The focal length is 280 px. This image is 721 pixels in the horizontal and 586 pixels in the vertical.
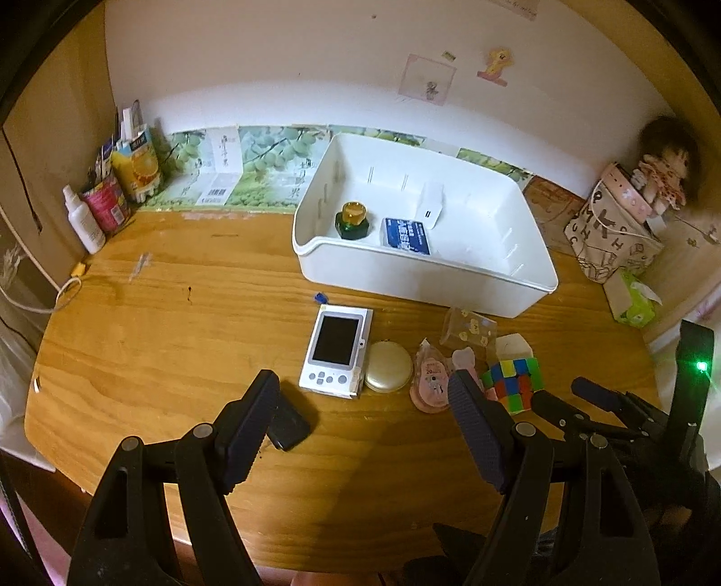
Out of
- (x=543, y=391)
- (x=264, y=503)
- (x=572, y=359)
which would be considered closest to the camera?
(x=543, y=391)

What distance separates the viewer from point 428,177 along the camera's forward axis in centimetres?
42.0

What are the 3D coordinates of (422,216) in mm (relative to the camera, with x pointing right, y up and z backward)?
(90, 125, -386)

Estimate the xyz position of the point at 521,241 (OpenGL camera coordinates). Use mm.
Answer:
(239, 90, -354)

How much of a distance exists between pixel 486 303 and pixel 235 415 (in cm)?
30.3

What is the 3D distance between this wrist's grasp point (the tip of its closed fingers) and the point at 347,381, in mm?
115

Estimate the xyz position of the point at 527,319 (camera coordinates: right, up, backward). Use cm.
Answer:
(23.9, -2.5, -34.3)

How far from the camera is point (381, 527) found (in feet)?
0.637

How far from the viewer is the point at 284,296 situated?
12.26 inches

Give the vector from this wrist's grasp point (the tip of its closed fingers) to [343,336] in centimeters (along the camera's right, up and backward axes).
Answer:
(-1.7, 0.2, -13.3)

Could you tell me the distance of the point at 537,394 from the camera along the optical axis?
17.3 cm

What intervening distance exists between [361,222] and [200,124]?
333mm

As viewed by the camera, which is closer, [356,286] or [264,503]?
[264,503]

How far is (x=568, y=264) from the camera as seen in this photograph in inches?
16.97

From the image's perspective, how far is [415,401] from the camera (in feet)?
0.847

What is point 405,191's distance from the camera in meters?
0.445

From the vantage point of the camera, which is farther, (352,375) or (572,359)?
(572,359)

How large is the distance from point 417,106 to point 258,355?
0.400 m

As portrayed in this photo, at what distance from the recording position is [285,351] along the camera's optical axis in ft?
0.910

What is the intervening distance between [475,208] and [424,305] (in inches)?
9.76

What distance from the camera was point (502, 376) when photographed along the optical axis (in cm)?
23.6

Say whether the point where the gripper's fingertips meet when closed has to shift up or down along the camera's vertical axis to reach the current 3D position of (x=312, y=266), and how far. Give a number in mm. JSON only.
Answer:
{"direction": "up", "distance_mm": 73}

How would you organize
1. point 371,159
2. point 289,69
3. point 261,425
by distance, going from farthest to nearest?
point 371,159, point 289,69, point 261,425

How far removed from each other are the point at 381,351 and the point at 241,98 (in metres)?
0.418

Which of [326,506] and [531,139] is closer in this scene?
[326,506]

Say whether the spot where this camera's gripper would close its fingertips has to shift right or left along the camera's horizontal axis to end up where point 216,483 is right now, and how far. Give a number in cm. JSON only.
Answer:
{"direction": "left", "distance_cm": 3.8}

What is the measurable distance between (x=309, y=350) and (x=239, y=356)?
0.080 meters
